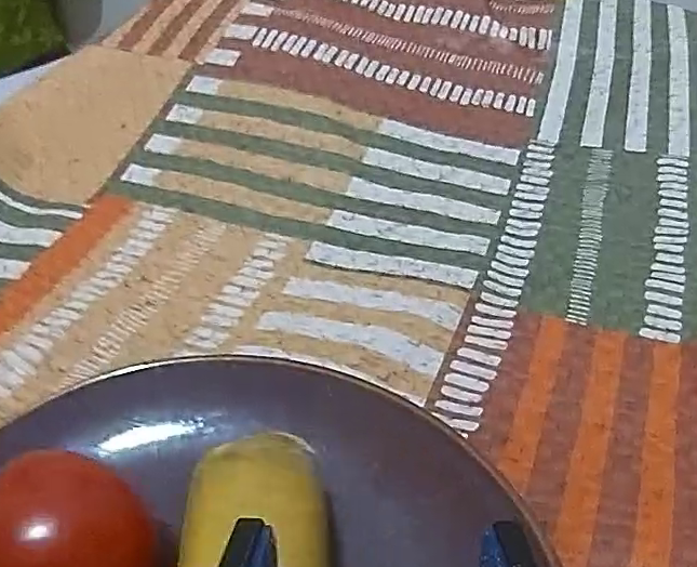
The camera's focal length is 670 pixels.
<question>Determine whether the spot at (384, 539) is located at a distance greater than 9.4 centimeters from the camera.</question>
<answer>yes</answer>
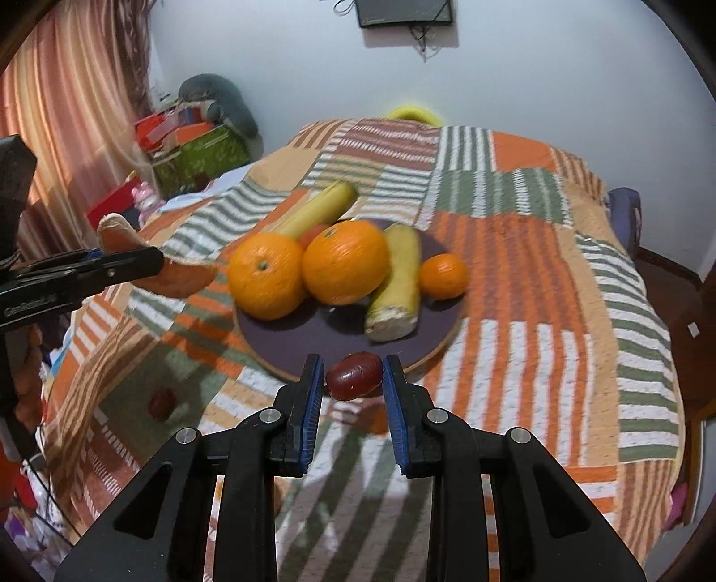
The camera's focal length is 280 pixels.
<question>Determine whether the spot at (502, 174) is located at a distance greater than 50 centimeters from the camera.</question>
<answer>no</answer>
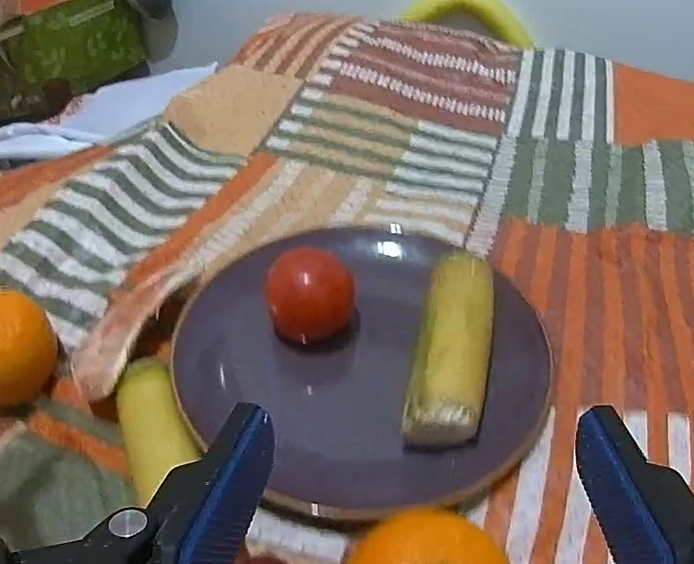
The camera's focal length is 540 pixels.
<question>Determine whether the spot at (427, 452) is located at a distance greater than 10 centimeters from the camera.</question>
<answer>yes</answer>
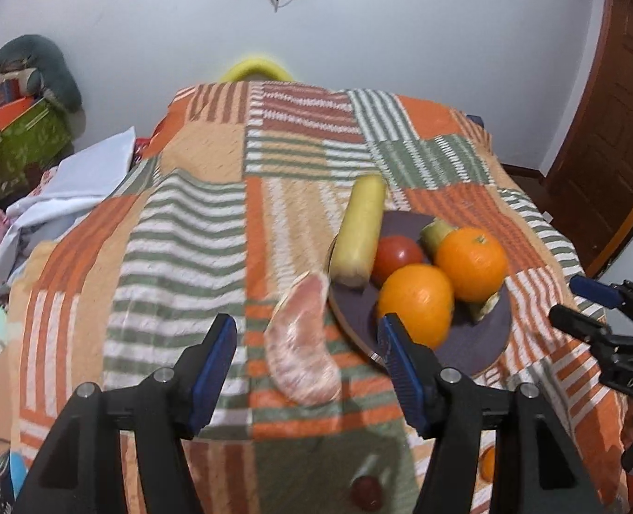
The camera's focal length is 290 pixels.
<question>Determine whether the spot at (535, 195) is located at a distance greater than 72 centimeters from the camera.</question>
<answer>yes</answer>
